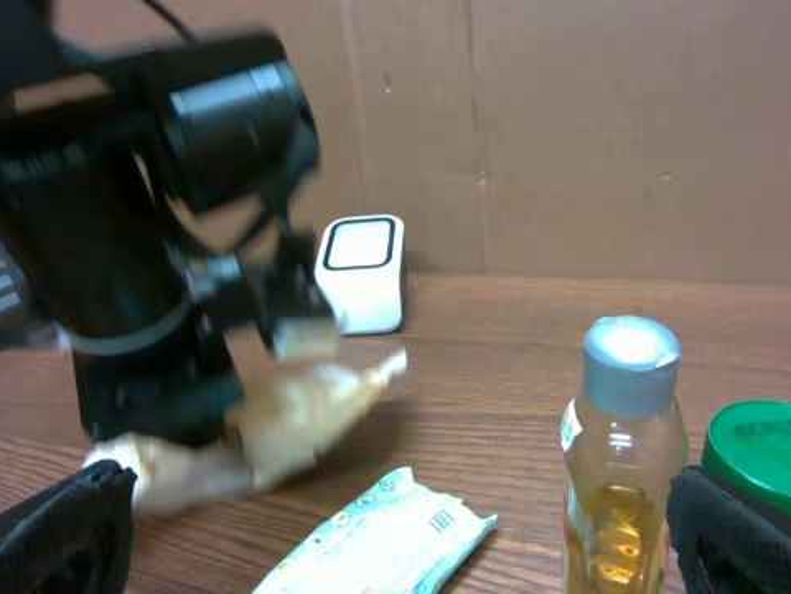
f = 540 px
(1) What advance is still needed to bring the fingertips level with the green-white packet?
Solution: 127 millimeters
(2) how far to strafe and how far to raise or lower to aim at the green-white packet
Solution: left 13 millimeters and down 164 millimeters
(3) How much more forward travel do the fingers need to be level with the yellow bottle?
Solution: 71 millimeters
(4) Distance from the jaw tips to the white barcode scanner along the approach axis?
Solution: 420 millimeters
(5) From the tips of the fingers, how far forward along the approach axis is the green-lidded jar at pixel 783,447?
Solution: 114 millimeters
